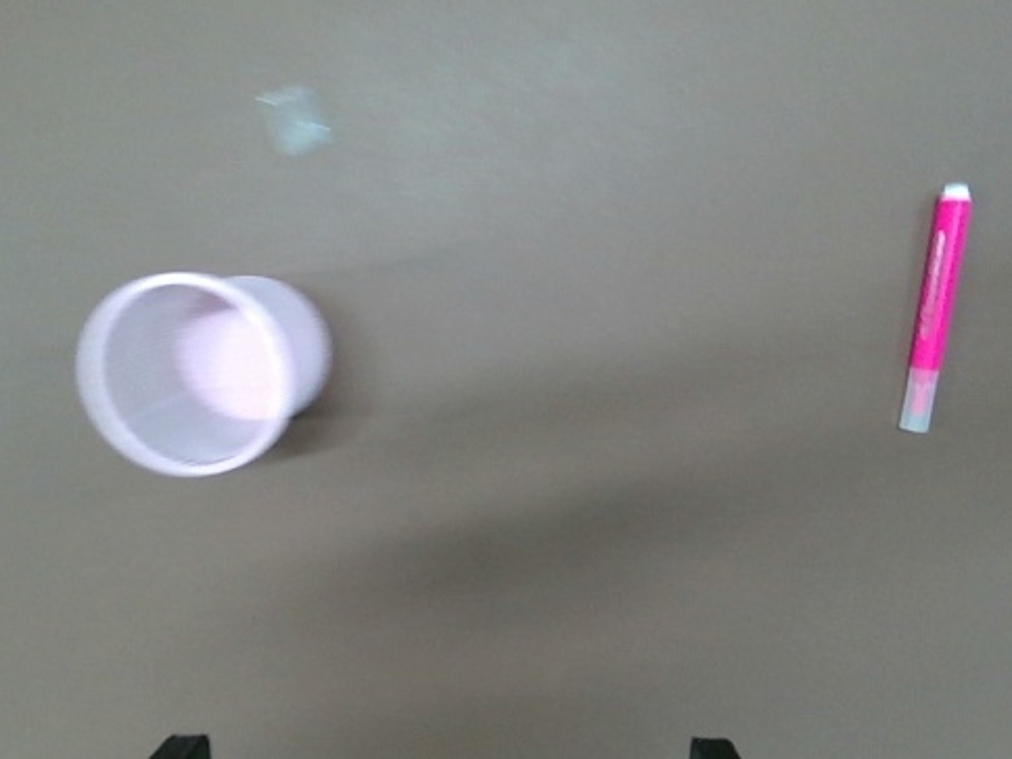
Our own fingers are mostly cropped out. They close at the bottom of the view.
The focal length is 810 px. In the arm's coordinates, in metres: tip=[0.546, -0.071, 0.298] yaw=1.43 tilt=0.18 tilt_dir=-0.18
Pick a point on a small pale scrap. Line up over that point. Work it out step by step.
Small pale scrap: at (295, 122)
Going straight down, the gripper lands at: (487, 420)
Gap right in the picture ~ -0.092 m
Gap up in the picture ~ 0.158 m
Picture right, in the arm's axes = (cos(yaw), sin(yaw)) = (cos(1.43), sin(1.43)) = (0.140, 0.990)
Picture up, in the arm's axes = (-sin(yaw), cos(yaw)) = (-0.990, 0.140)
Move = gap right * picture right + gap up * picture up = -0.092 * (0.140, 0.990) + 0.158 * (-0.990, 0.140) = (-0.169, -0.069) m
Target = tip + move = (0.546, -0.071) + (-0.169, -0.069) = (0.377, -0.140) m
Length of the move = sqrt((-0.169)**2 + (-0.069)**2) = 0.183 m
Lined up before the move (within 0.02 m)? 0.183 >= 0.02, so no
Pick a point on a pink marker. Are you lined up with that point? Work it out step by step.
Pink marker: at (954, 201)
Going straight down, the gripper lands at: (487, 420)
Gap right in the picture ~ 0.246 m
Gap up in the picture ~ 0.113 m
Picture right, in the arm's axes = (cos(yaw), sin(yaw)) = (cos(1.43), sin(1.43)) = (0.140, 0.990)
Picture up, in the arm's axes = (-sin(yaw), cos(yaw)) = (-0.990, 0.140)
Move = gap right * picture right + gap up * picture up = 0.246 * (0.140, 0.990) + 0.113 * (-0.990, 0.140) = (-0.077, 0.259) m
Target = tip + move = (0.546, -0.071) + (-0.077, 0.259) = (0.469, 0.188) m
Length of the move = sqrt((-0.077)**2 + 0.259**2) = 0.270 m
Lined up (within 0.02 m)? 0.270 >= 0.02, so no
